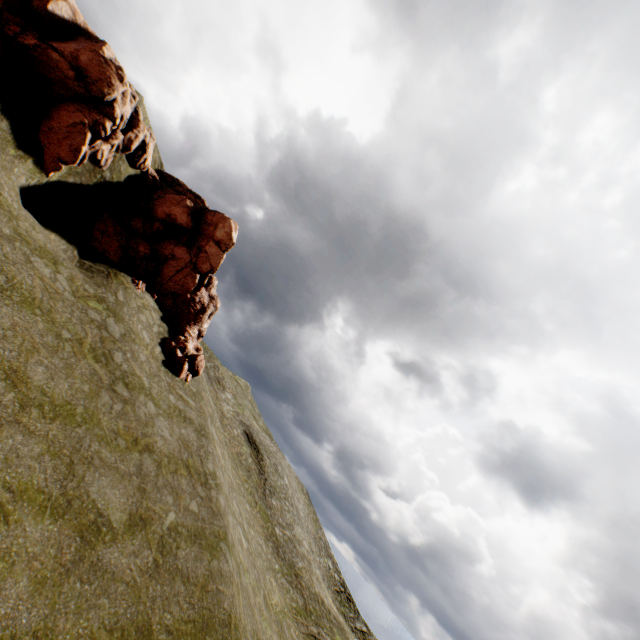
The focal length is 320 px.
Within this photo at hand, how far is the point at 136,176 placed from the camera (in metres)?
22.0

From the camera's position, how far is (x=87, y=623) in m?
8.42

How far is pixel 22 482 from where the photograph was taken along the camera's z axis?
876 cm

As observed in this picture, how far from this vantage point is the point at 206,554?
13.5 meters

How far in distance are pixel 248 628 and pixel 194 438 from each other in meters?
8.91

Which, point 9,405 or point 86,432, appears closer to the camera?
point 9,405

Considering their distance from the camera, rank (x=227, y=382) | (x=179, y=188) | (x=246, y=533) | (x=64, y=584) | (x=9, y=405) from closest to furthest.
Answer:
(x=64, y=584) → (x=9, y=405) → (x=246, y=533) → (x=179, y=188) → (x=227, y=382)

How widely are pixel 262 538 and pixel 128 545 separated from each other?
20.9 meters

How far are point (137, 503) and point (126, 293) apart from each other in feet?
38.9

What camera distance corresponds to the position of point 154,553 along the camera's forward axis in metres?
11.4

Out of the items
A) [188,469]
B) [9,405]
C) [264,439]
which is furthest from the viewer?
[264,439]

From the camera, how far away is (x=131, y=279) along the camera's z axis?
784 inches

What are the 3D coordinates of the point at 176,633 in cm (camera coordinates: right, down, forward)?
(-467, 1019, 1041)

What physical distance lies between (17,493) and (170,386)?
1025 cm

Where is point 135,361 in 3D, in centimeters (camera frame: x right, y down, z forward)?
(-941, 212, 1631)

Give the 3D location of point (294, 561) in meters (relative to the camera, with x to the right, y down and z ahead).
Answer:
(-2.35, 22.29, 29.53)

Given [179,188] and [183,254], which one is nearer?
[183,254]

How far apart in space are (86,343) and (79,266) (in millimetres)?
5409

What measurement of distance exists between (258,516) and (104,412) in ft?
76.3

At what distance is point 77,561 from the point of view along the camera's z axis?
9.01 m

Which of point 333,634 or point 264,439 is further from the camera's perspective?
point 264,439

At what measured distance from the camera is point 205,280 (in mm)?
24844

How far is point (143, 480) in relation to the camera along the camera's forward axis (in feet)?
42.2
